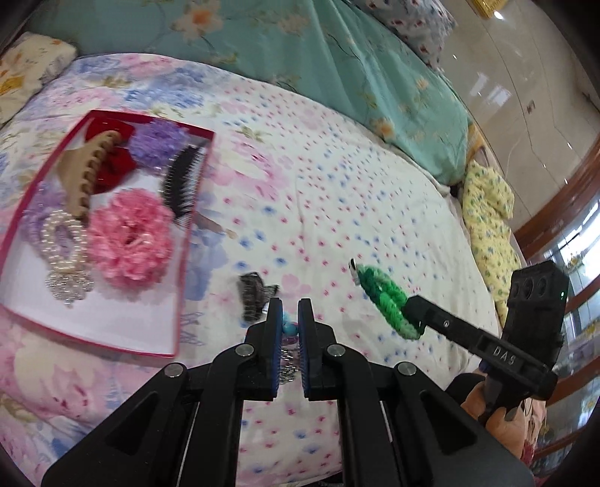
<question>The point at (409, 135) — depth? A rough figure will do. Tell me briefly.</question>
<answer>Looks like 629 millimetres.</answer>
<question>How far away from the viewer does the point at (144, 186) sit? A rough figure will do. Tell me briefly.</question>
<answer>Depth: 228 millimetres.</answer>
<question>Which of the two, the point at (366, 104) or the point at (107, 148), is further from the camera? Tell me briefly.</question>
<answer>Farther: the point at (366, 104)</answer>
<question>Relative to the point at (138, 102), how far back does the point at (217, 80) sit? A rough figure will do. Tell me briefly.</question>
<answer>It's 88 millimetres deeper.</answer>
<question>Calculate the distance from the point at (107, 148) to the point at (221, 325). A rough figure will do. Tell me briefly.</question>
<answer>~240 millimetres</answer>
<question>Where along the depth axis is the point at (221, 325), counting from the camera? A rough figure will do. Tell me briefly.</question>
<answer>It's roughly 206 millimetres from the lens.</answer>
